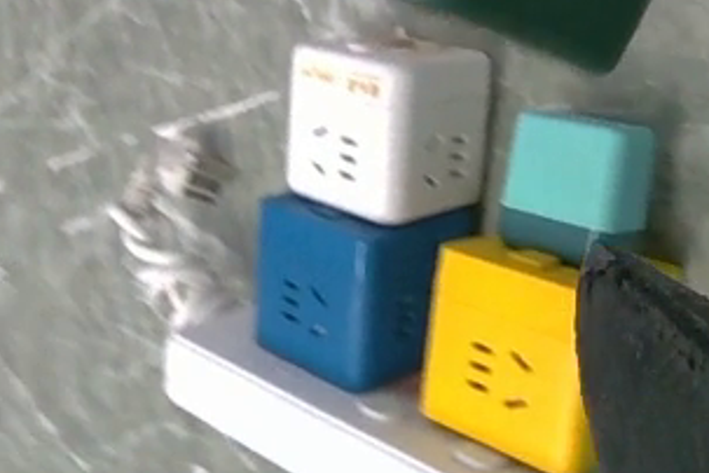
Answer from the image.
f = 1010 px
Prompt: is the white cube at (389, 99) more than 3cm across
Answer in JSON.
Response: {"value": true}

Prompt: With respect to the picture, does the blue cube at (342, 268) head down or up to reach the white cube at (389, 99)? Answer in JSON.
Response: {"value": "up"}

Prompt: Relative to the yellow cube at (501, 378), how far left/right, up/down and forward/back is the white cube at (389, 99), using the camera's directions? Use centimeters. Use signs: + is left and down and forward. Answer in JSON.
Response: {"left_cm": 3.3, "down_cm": -8.8, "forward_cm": 3.0}

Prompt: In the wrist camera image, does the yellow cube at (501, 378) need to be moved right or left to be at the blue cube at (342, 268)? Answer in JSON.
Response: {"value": "left"}

